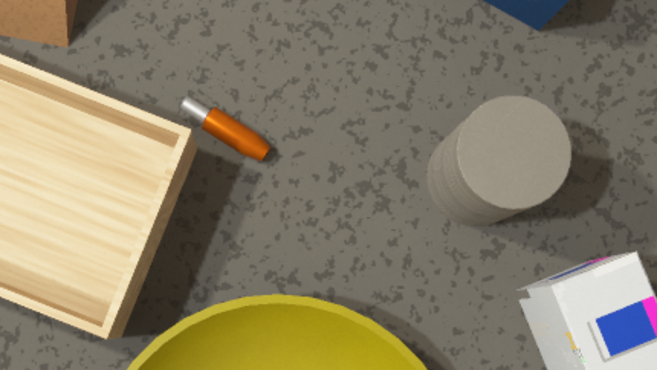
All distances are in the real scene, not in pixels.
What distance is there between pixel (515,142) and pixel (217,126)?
10.8 centimeters
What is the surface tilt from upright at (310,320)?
38°
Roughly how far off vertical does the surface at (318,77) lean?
90°
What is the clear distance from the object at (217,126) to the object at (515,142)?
5.8 centimeters
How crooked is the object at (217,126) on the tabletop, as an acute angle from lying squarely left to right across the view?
32°
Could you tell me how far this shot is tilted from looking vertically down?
9°
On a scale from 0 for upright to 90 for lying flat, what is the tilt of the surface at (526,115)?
90°
